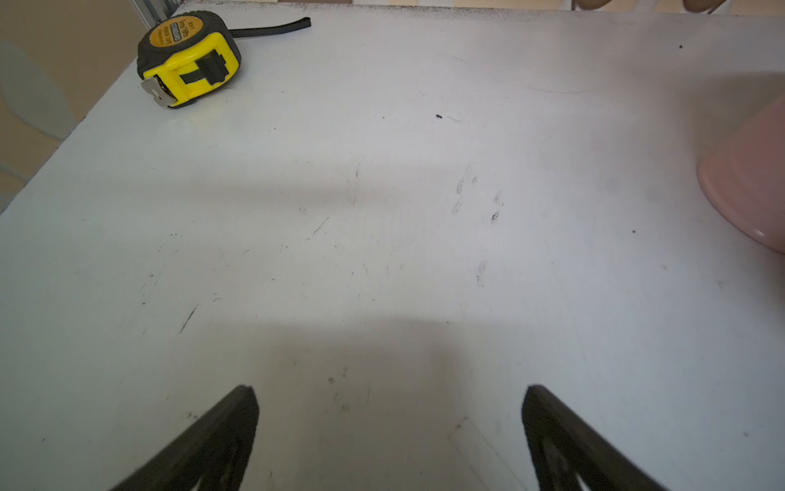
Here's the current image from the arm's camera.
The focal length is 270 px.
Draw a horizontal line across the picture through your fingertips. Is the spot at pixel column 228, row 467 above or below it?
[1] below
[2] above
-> 1
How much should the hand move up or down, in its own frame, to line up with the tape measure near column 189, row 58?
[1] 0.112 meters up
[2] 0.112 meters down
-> 1
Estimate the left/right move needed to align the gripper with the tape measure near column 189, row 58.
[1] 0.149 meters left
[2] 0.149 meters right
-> 1
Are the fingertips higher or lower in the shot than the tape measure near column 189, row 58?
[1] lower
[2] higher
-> 1
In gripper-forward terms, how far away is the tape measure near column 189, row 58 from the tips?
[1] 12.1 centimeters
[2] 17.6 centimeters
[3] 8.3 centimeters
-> 2
